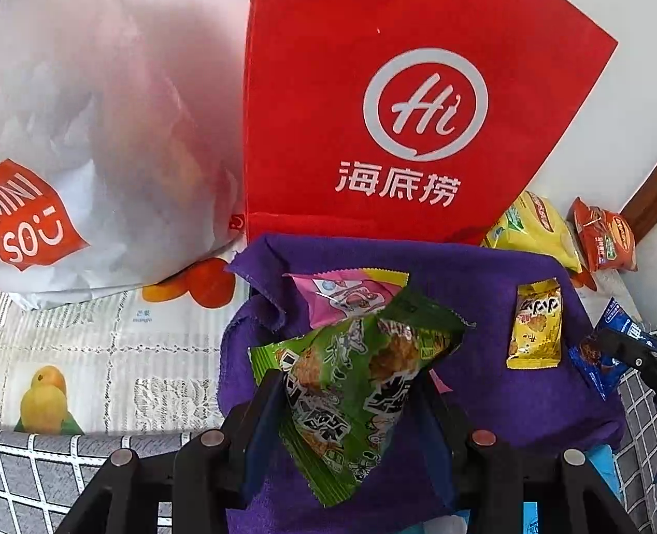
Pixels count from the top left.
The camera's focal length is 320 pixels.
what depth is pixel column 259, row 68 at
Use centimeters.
roughly 14.8 cm
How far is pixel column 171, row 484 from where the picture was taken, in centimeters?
roughly 5.8 cm
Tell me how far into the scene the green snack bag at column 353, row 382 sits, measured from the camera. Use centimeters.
roughly 9.1 cm
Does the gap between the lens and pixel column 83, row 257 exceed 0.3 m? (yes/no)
no
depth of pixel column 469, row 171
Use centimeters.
roughly 21.7 cm
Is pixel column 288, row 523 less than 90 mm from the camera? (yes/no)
no
